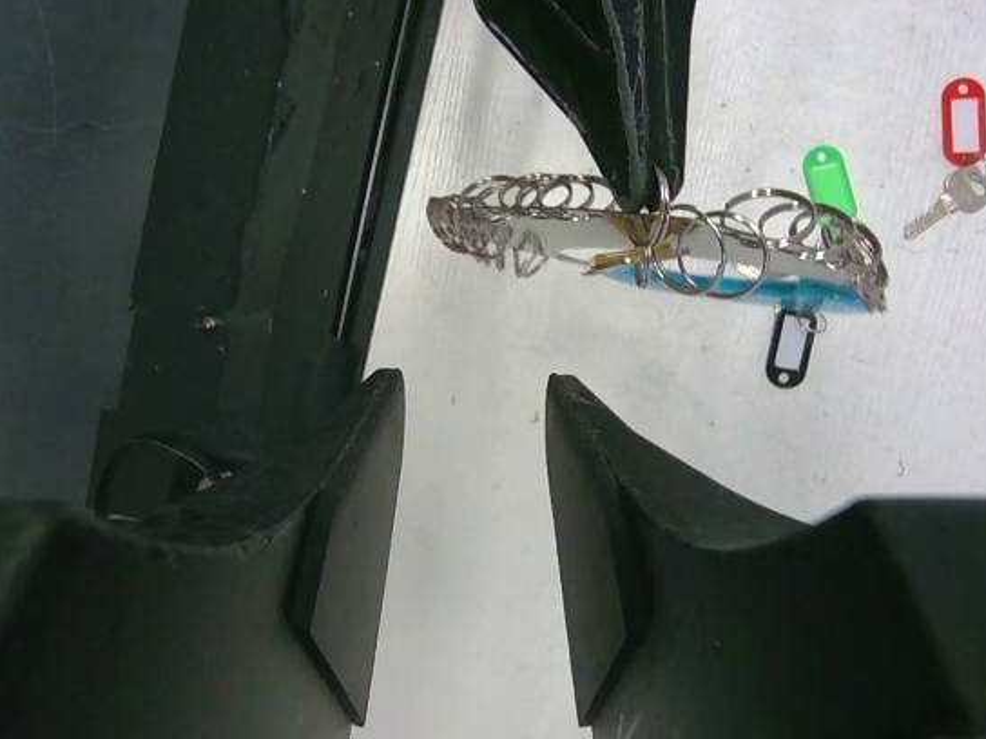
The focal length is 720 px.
- tool tip to the green tag: 33.0 centimetres
- remaining TCP advance to the red-tagged key: 26.0 centimetres
- left/right shift for the red-tagged key: 27.0 centimetres right
